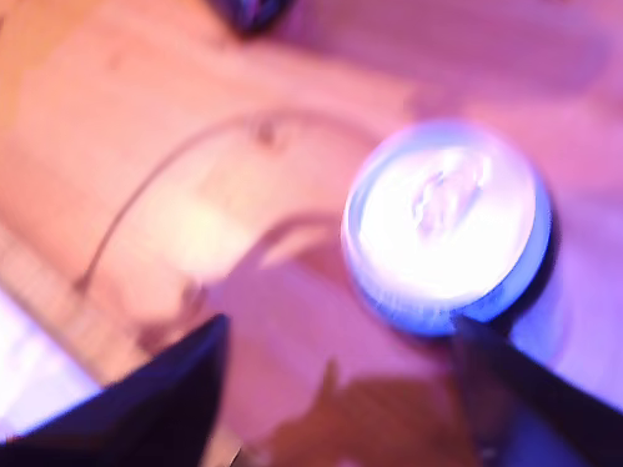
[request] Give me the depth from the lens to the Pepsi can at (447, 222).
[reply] approx. 153 mm
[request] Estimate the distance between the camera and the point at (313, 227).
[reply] approx. 309 mm
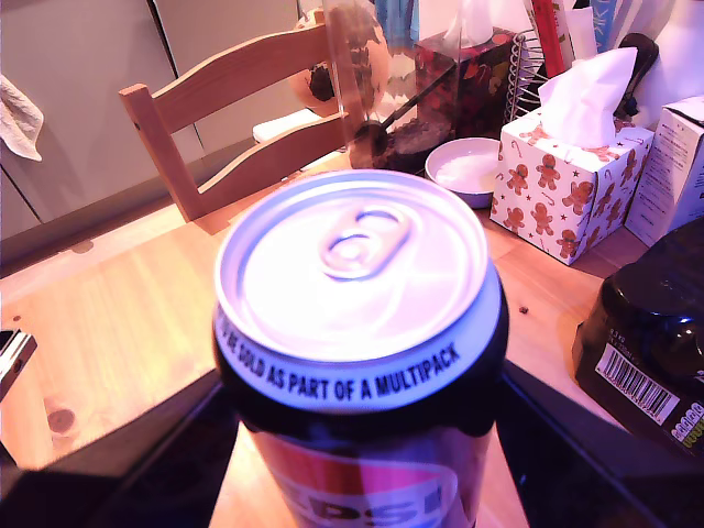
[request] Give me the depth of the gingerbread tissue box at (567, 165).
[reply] approx. 473 mm
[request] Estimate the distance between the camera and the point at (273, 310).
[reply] approx. 86 mm
